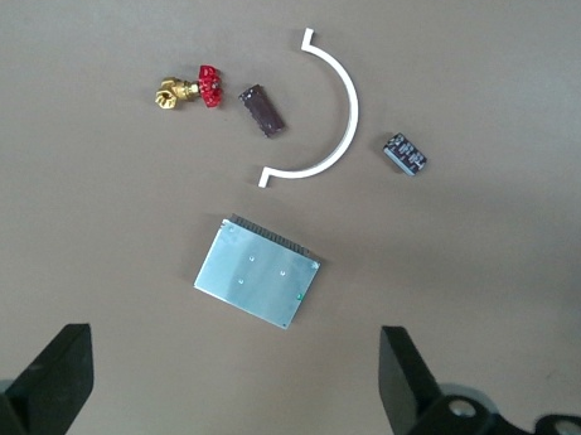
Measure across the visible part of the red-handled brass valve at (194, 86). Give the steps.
True span ≈ 7.6 cm
Edge pixels: (158, 89), (220, 85)
Apparent span = √((220 - 158)² + (89 - 85)²) = 62 px
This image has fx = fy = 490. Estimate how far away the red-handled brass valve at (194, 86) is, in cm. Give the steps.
Distance = focal length · true span / apparent span = 490 · 7.6 / 62 = 60.1 cm
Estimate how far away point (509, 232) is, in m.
0.613
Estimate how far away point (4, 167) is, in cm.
64.7
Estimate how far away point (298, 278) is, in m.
0.602
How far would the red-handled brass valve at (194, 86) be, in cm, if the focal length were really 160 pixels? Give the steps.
Distance = focal length · true span / apparent span = 160 · 7.6 / 62 = 19.6 cm
